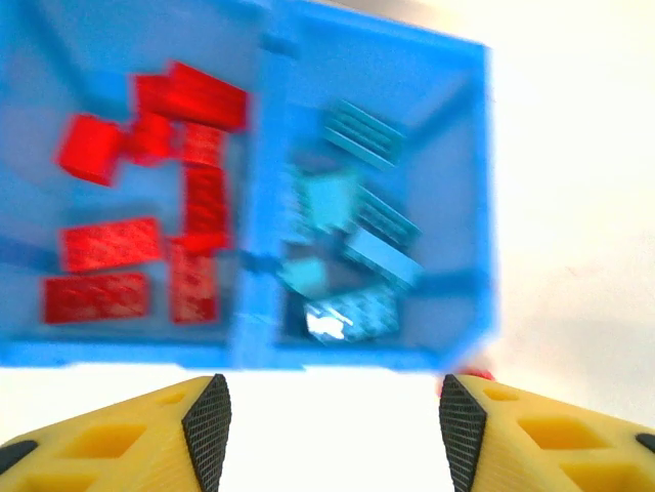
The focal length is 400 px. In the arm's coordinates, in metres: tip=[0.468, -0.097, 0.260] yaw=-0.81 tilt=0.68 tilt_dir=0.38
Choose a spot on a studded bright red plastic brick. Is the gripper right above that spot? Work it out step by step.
Studded bright red plastic brick: pixel (107, 296)
Spot straight below the gripper: (261, 350)
Offset right in the image ≈ -0.099 m
Offset up in the image ≈ 0.034 m
Image right, in the arm's axes = (cos(yaw), sin(yaw)) = (cos(-0.81), sin(-0.81)) = (0.689, -0.724)
Image up, in the arm's axes = (-sin(yaw), cos(yaw)) = (0.724, 0.689)
Move = offset right * image right + offset up * image up = -0.099 * (0.689, -0.724) + 0.034 * (0.724, 0.689) = (-0.044, 0.095) m
Target = tip + move = (0.468, -0.097) + (-0.044, 0.095) = (0.424, -0.002) m
Distance to move = sqrt((-0.044)^2 + 0.095^2) = 0.105 m
Lined up (within 0.02 m)? 0.105 >= 0.02, so no
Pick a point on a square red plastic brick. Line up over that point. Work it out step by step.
Square red plastic brick: pixel (89, 151)
Spot straight below the gripper: (261, 350)
Offset right in the image ≈ -0.116 m
Offset up in the image ≈ 0.134 m
Image right, in the arm's axes = (cos(yaw), sin(yaw)) = (cos(-0.81), sin(-0.81)) = (0.689, -0.724)
Image up, in the arm's axes = (-sin(yaw), cos(yaw)) = (0.724, 0.689)
Move = offset right * image right + offset up * image up = -0.116 * (0.689, -0.724) + 0.134 * (0.724, 0.689) = (0.017, 0.176) m
Target = tip + move = (0.468, -0.097) + (0.017, 0.176) = (0.485, 0.079) m
Distance to move = sqrt(0.017^2 + 0.176^2) = 0.177 m
Lined up before moving (within 0.02 m)? 0.177 >= 0.02, so no
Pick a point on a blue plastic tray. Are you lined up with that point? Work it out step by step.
Blue plastic tray: pixel (366, 62)
Spot straight below the gripper: (261, 350)
Offset right in the image ≈ 0.072 m
Offset up in the image ≈ 0.197 m
Image right, in the arm's axes = (cos(yaw), sin(yaw)) = (cos(-0.81), sin(-0.81)) = (0.689, -0.724)
Image up, in the arm's axes = (-sin(yaw), cos(yaw)) = (0.724, 0.689)
Move = offset right * image right + offset up * image up = 0.072 * (0.689, -0.724) + 0.197 * (0.724, 0.689) = (0.192, 0.084) m
Target = tip + move = (0.468, -0.097) + (0.192, 0.084) = (0.660, -0.013) m
Distance to move = sqrt(0.192^2 + 0.084^2) = 0.210 m
Lined up (within 0.02 m)? 0.210 >= 0.02, so no
